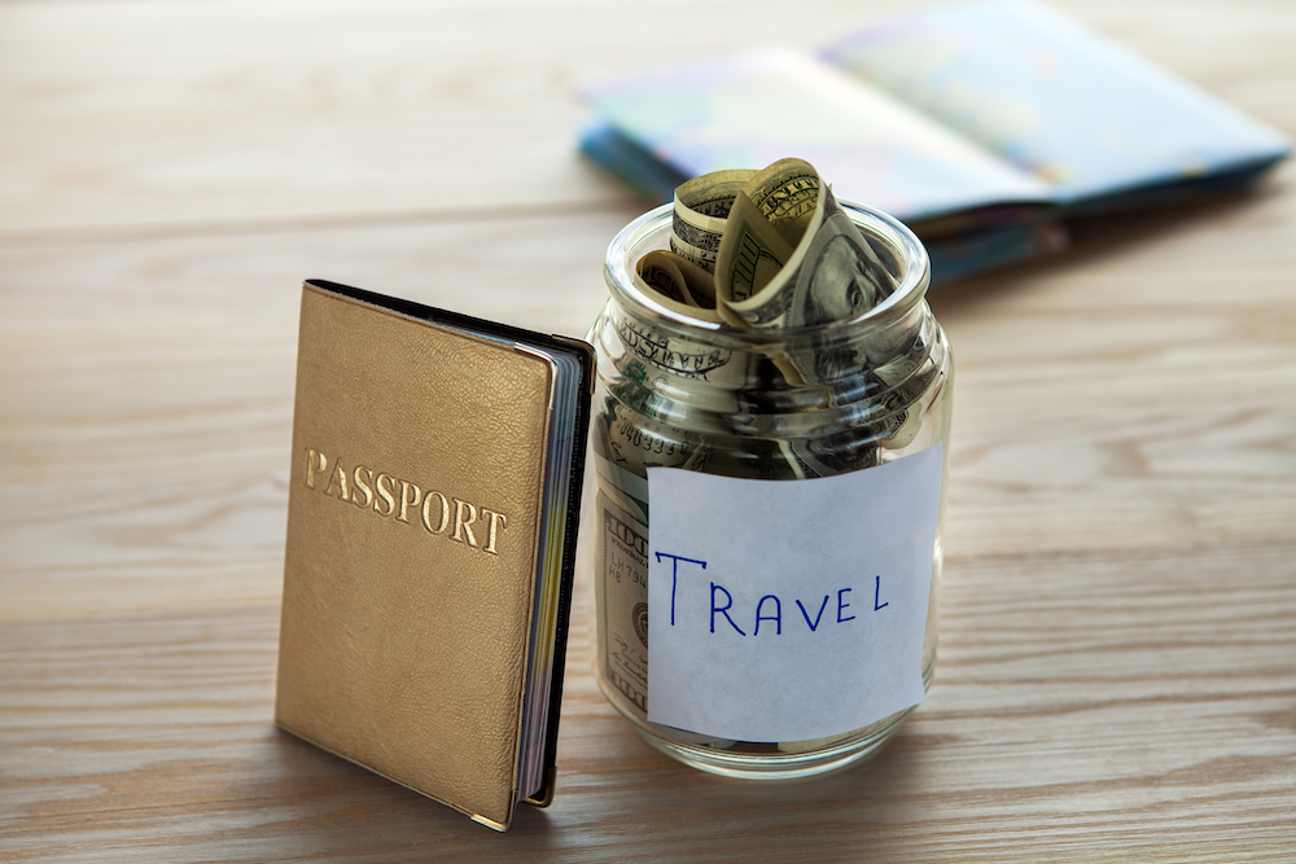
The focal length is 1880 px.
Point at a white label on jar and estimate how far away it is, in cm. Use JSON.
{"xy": [788, 597], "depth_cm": 49.5}
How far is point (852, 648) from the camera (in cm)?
50.9
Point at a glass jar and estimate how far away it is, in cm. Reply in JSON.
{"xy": [774, 443], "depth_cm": 48.9}
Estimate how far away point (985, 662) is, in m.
0.583
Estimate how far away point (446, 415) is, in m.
0.497
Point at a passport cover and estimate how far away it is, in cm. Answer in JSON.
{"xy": [427, 545], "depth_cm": 50.7}
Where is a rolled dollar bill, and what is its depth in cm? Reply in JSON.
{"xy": [810, 261], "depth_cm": 47.0}
